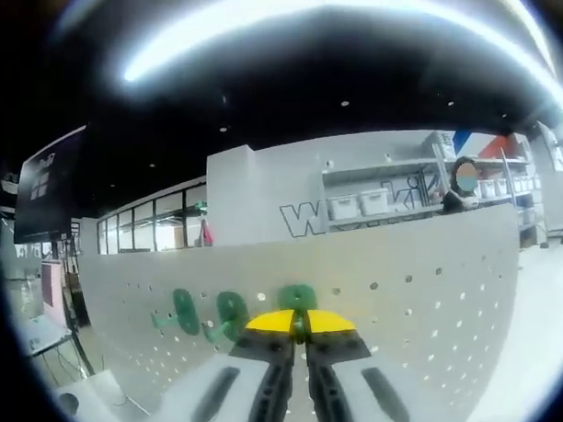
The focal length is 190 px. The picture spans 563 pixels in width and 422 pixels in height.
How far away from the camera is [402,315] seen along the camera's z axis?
3.86 inches

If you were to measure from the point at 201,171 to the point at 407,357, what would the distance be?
12.876 feet

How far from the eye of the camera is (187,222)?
12.540ft

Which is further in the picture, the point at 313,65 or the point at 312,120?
the point at 312,120

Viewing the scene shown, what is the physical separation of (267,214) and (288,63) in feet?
6.484

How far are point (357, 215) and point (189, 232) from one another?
3333mm

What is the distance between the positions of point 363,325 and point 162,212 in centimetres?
492.6

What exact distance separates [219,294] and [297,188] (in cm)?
264.3

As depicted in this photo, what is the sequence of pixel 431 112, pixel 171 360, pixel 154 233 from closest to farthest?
pixel 171 360 < pixel 431 112 < pixel 154 233

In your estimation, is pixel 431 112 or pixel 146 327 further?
pixel 431 112

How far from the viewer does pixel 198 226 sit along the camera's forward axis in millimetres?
3734

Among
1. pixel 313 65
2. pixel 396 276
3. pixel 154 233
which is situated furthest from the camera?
pixel 154 233

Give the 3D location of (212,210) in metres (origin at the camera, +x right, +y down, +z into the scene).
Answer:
(-1.028, -0.019, 2.798)

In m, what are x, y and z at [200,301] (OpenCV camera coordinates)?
(-0.067, 0.071, 0.135)

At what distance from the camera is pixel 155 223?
4094 mm

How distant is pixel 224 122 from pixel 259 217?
141.1cm

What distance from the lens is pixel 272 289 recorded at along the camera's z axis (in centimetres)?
12.2

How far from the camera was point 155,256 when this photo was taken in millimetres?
153

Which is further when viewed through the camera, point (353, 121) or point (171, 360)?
point (353, 121)

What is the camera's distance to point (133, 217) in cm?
438.3

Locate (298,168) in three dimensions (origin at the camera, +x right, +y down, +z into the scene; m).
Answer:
(0.242, -0.614, 2.772)

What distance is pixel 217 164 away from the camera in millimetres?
2917

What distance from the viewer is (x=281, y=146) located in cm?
290.7
